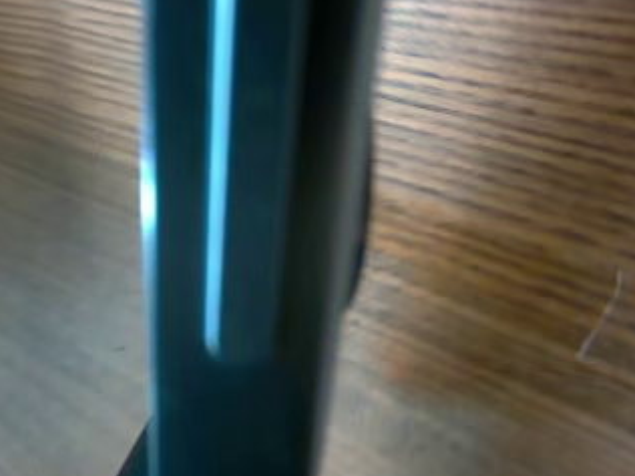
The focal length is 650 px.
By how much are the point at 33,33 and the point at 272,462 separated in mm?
158

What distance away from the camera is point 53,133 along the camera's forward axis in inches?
7.15

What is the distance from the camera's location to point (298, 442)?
0.065 m

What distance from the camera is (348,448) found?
6.08 inches

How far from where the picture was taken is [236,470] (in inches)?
2.54

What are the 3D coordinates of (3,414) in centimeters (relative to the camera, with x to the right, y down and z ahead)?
(-11.8, 6.7, 23.4)

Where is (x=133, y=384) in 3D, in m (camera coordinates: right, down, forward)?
(-0.054, 0.043, 0.189)

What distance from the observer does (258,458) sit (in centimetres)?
6.4

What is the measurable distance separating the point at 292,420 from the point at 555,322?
0.075 meters

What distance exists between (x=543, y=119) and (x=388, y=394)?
6.5cm

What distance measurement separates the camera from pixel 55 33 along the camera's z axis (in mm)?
171

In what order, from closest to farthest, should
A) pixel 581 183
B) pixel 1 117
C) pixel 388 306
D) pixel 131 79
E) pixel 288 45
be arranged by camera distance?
pixel 288 45, pixel 581 183, pixel 388 306, pixel 131 79, pixel 1 117

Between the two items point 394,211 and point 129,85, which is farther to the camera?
point 129,85

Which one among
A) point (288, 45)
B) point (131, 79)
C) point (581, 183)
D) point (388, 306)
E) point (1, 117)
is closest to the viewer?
point (288, 45)

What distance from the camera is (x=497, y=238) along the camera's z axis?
12.6 cm

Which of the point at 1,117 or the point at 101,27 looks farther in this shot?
the point at 1,117

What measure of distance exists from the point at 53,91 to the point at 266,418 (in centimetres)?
14.7

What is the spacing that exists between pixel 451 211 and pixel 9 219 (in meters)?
0.147

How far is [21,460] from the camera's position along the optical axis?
9.20 inches

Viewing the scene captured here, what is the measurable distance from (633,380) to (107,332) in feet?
0.443

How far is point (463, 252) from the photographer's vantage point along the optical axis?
129 mm

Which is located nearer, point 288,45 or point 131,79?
point 288,45

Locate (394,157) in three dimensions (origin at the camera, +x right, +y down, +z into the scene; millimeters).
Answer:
(15, -16, 132)
